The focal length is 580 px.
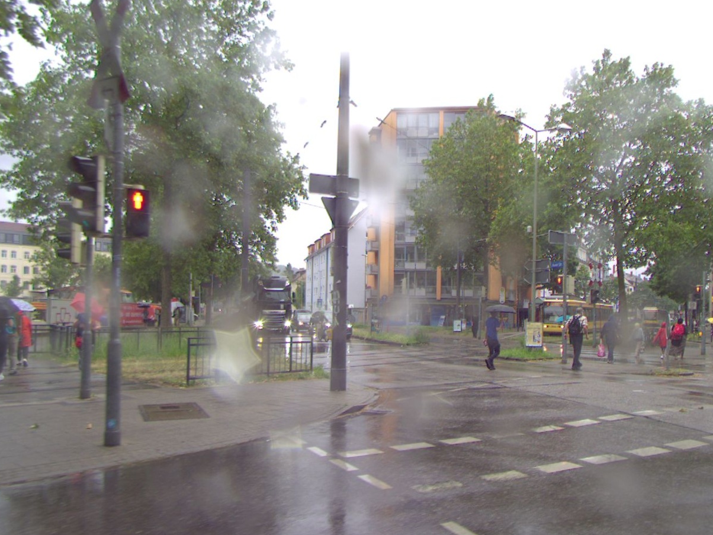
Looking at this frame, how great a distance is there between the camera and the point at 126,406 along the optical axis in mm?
9017

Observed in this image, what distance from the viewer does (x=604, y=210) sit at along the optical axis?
36516 mm

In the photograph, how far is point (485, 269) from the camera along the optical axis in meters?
61.8

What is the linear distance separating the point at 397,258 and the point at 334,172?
169 feet

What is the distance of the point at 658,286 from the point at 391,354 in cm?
2802

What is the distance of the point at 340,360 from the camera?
462 inches

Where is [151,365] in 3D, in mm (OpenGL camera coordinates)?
(-5196, -2397, -14811)

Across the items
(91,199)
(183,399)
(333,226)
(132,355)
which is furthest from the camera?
(132,355)

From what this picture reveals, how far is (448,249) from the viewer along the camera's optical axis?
52.5m

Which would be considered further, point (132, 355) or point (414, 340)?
point (414, 340)

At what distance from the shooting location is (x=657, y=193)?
34352 mm

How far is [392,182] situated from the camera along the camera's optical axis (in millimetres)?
63710

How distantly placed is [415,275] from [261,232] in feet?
103

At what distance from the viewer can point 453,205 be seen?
46.8 meters

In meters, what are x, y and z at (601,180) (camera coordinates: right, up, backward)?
(15.71, 5.33, -37.41)

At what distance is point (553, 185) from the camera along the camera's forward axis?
104ft

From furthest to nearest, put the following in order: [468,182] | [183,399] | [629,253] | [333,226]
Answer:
[468,182] > [629,253] > [333,226] > [183,399]

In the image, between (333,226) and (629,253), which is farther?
(629,253)

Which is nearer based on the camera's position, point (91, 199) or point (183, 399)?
point (91, 199)

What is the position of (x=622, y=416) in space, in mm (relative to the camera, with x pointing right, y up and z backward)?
(3652, -1969, -7868)

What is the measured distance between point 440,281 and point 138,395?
54076mm

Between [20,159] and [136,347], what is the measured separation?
8.93 metres

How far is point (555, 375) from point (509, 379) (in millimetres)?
1476
